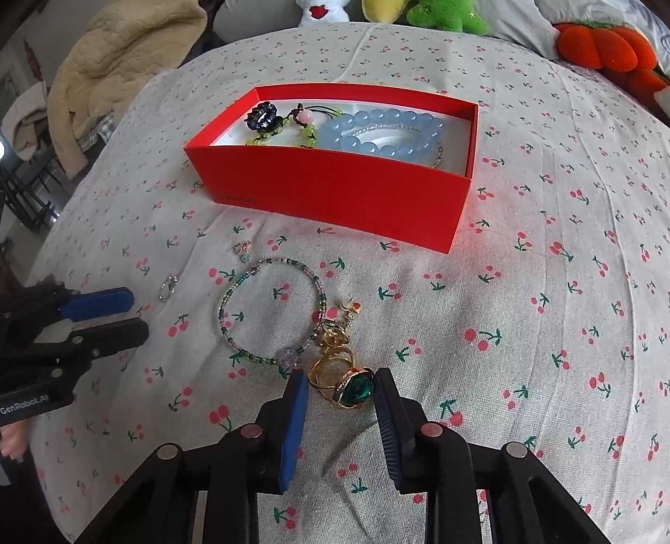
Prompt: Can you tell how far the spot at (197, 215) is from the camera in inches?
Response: Looks like 7.9 in.

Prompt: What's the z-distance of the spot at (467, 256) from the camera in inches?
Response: Close to 5.9 in.

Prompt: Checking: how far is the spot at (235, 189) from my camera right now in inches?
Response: 7.2 in, roughly.

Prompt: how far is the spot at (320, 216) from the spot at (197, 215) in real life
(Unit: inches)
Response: It's about 4.0 in.

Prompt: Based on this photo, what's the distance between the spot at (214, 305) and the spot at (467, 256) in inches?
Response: Looks like 5.9 in.

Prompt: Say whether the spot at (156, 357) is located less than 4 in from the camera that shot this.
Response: no

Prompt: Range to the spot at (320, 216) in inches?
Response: I'd say 6.9 in.

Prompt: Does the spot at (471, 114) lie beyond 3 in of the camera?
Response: yes

